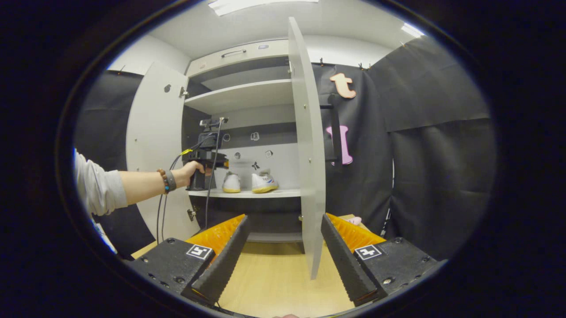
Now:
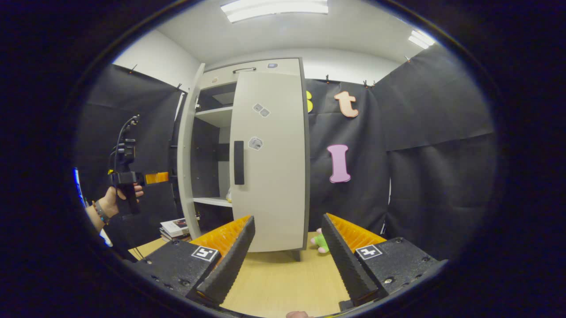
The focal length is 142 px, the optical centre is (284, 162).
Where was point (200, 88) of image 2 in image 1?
[189, 75]
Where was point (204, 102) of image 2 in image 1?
[193, 89]
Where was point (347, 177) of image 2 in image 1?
[349, 159]
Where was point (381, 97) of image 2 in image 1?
[378, 78]
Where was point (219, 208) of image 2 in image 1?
[217, 200]
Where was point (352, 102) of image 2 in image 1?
[348, 84]
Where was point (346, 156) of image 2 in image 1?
[347, 137]
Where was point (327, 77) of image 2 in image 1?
[321, 60]
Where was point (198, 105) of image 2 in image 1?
[186, 92]
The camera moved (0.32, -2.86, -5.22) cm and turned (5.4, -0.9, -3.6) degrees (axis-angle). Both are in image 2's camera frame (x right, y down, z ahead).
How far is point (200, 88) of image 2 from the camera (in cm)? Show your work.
Match in image 1: (189, 75)
Lens distortion: too large to triangulate
Depth by eye ≈ 53.1 cm
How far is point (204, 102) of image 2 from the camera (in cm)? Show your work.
Match in image 1: (193, 89)
Lens distortion: too large to triangulate
Depth by eye ≈ 60.3 cm
